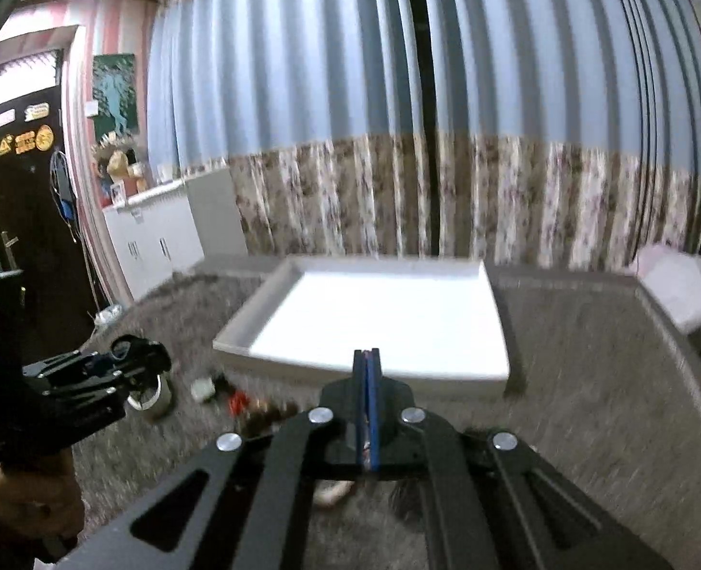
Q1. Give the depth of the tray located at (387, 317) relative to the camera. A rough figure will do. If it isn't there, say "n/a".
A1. 16 inches.

